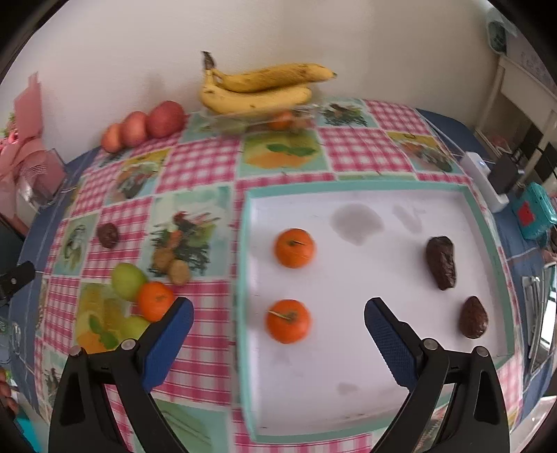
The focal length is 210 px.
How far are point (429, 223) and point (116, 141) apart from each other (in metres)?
0.592

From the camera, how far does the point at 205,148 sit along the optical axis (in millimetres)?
305

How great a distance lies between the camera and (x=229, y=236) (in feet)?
0.750

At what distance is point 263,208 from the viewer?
0.235 meters

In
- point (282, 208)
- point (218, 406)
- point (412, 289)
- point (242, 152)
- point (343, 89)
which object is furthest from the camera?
point (343, 89)

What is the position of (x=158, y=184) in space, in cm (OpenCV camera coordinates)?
(-17.7, -8.2, 27.6)

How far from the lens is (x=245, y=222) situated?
0.659 feet

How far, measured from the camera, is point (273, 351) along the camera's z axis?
6.55 inches

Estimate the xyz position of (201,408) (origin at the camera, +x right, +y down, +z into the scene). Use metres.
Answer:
(-0.070, 0.157, 0.142)

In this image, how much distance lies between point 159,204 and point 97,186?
20.9 centimetres

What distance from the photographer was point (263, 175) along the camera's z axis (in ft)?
0.848

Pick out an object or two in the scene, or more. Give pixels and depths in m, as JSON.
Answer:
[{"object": "white tray", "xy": [348, 366], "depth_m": 0.154}, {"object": "green fruit", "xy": [128, 280], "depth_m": 0.174}, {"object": "tangerine", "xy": [155, 300], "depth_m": 0.165}, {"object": "brown kiwi", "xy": [179, 271], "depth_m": 0.192}]

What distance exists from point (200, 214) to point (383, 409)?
28.7 cm

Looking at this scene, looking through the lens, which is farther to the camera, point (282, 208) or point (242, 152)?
point (242, 152)

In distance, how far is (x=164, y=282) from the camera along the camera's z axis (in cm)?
20.7

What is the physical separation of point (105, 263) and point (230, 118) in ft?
0.883

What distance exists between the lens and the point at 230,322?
18.4cm

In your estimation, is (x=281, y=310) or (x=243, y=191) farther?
(x=243, y=191)
